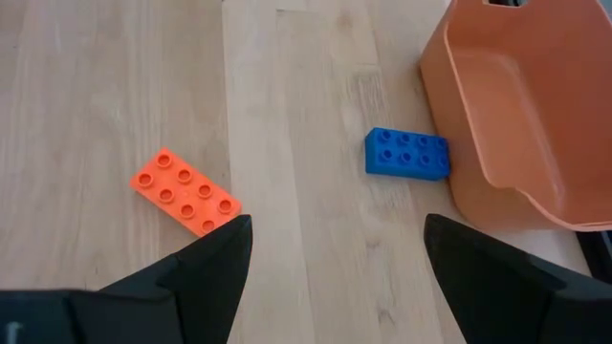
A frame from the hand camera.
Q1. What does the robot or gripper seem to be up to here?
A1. It seems to be picking up toy bricks, probably to put them in the bin.

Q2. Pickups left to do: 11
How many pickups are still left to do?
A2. 11 pickups

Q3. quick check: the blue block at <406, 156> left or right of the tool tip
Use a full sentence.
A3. To line up with the blue block at <406, 156>, the gripper must shift right.

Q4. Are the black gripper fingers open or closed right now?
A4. Open

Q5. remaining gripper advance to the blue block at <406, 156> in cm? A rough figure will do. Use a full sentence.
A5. Projected onto the approach axis, the distance from the fingertips to the blue block at <406, 156> comes to 13cm.

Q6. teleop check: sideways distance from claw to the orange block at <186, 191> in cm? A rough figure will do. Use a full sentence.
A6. Taken left-right from the claw, the orange block at <186, 191> is located 8cm to the left.

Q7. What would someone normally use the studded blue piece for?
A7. It is a toy brick used for snapping together with others to build things.

